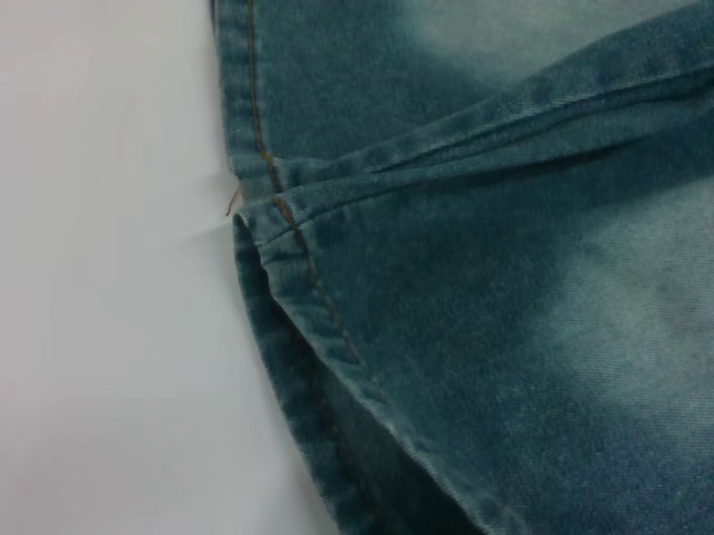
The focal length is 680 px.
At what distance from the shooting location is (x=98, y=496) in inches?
7.32

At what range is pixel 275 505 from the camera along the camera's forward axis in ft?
0.60

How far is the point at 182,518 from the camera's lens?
0.598 ft

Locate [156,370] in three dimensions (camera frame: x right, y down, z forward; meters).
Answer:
(-0.056, 0.029, 0.199)

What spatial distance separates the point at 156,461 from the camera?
189 mm

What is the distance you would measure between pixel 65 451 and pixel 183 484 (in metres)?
0.04

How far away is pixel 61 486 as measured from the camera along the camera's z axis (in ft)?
0.61

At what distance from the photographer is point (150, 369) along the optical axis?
199mm

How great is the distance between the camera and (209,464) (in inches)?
7.39

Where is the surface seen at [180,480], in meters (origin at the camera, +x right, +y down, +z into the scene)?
(-0.046, 0.057, 0.186)

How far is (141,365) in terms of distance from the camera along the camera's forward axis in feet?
0.66

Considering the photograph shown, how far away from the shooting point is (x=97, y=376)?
19.9 cm

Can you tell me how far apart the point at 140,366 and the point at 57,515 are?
44 mm

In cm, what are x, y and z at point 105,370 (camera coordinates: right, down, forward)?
(-7.1, 2.9, 20.0)
